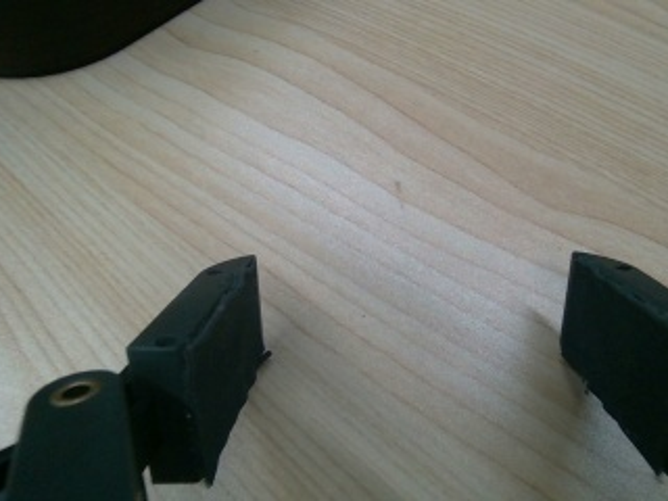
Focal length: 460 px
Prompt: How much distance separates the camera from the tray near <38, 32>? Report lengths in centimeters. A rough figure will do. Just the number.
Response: 15

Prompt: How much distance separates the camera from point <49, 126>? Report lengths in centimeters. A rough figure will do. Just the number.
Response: 15

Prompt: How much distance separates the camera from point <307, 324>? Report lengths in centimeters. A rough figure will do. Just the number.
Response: 11

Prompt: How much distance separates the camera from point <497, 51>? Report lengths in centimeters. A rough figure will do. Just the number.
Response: 15

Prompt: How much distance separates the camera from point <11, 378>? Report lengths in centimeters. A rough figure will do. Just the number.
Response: 11

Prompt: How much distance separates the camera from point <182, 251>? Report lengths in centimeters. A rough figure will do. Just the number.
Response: 12

